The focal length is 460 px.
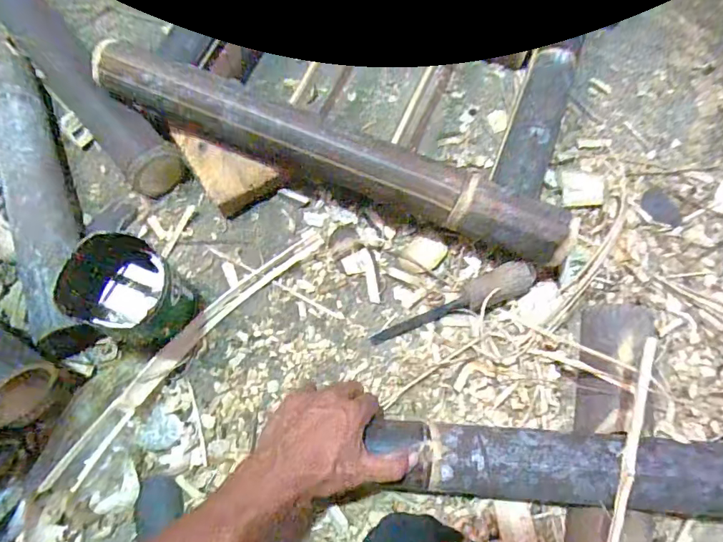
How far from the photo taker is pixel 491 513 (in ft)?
1.569

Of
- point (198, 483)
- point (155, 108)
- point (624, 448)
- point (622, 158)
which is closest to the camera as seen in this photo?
point (624, 448)

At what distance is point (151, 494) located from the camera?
49.7cm

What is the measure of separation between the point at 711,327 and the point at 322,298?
0.488m

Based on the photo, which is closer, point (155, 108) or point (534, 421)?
point (534, 421)

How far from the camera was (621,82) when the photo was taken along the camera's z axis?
0.680 meters

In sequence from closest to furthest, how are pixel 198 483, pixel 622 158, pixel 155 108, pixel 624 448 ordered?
pixel 624 448 → pixel 198 483 → pixel 155 108 → pixel 622 158

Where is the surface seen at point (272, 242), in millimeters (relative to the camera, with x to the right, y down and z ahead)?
(-114, -37, 588)

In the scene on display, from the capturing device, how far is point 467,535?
47.6 centimetres

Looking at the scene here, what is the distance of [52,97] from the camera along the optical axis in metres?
0.618

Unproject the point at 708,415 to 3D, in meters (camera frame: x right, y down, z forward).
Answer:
(0.410, 0.170, 0.520)

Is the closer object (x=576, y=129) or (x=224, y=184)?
(x=224, y=184)

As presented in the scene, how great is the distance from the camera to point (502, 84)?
663 mm

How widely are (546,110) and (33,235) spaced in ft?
2.023

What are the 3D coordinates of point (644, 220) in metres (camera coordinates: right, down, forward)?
(0.382, -0.068, 0.597)

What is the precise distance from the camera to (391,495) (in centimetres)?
49.4

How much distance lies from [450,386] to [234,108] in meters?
0.404

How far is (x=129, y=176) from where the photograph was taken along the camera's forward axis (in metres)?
0.605

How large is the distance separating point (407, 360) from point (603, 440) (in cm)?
21.7

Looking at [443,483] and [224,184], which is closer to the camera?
[443,483]

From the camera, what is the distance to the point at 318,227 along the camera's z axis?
0.592 m

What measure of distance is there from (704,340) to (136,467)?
0.679 metres

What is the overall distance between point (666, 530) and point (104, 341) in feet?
2.147
